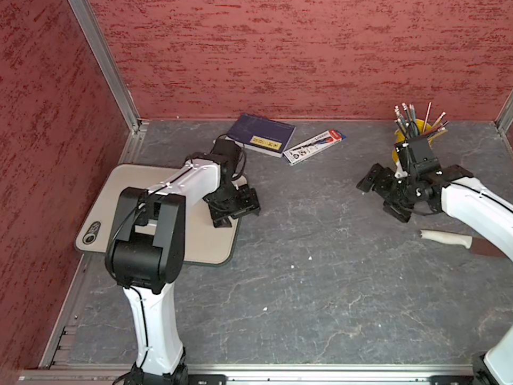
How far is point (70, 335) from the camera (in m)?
0.860
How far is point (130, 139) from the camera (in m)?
1.245
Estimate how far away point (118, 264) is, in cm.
53.8
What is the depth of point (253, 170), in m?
1.114
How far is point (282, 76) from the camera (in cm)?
113.3
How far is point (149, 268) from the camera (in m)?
0.533
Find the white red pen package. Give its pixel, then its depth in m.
(323, 141), 1.162 m
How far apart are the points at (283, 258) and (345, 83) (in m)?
0.541
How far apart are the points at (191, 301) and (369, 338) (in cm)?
40.4
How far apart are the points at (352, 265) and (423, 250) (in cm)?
18.4
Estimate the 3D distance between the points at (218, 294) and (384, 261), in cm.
39.9
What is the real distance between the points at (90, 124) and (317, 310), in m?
0.753
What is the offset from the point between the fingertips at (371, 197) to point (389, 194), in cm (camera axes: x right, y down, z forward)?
1.9, -1.7, -10.7
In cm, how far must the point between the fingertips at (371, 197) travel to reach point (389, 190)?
11.3
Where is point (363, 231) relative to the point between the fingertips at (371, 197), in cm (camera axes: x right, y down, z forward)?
-0.8, 9.4, 6.7
